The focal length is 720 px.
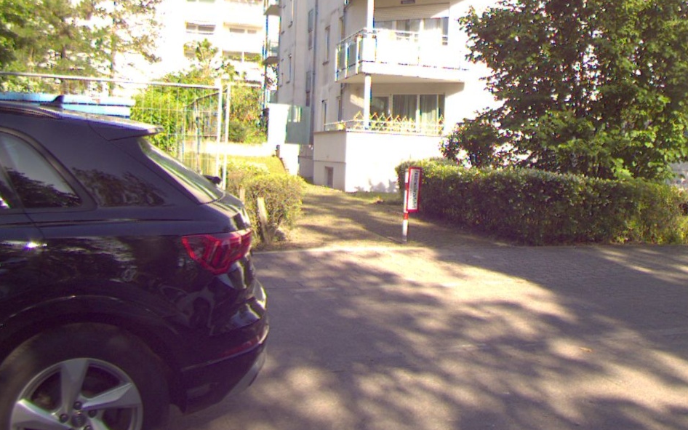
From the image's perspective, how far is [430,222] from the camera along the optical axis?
12.1 metres

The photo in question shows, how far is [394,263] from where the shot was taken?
8.22 metres

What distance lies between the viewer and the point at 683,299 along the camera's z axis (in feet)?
23.2

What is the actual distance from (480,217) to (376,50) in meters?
10.7

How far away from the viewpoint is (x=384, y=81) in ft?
77.6

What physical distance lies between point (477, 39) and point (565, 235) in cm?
382

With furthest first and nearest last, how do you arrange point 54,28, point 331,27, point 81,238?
point 54,28 > point 331,27 > point 81,238

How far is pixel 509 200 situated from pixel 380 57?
460 inches

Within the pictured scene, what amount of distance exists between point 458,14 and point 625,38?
3.11 meters

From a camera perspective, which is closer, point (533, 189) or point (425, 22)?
point (533, 189)

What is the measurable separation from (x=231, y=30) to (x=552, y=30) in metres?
65.6

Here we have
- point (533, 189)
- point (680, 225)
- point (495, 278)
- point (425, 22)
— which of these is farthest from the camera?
point (425, 22)

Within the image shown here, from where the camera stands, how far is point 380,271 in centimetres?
781

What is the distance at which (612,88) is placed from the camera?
1121 cm

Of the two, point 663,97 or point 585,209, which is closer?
point 585,209

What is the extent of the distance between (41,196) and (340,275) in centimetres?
469

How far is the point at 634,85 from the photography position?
35.3 ft

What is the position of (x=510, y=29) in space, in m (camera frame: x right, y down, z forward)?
(2.68, -2.87, 11.26)

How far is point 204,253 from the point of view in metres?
3.14

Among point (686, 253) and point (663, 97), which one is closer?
point (686, 253)

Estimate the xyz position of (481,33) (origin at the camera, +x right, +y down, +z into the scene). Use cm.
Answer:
(248, -315, 1266)

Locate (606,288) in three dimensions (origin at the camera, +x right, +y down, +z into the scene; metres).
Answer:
(2.75, 0.73, 7.41)

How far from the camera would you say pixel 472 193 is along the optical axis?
11466 mm
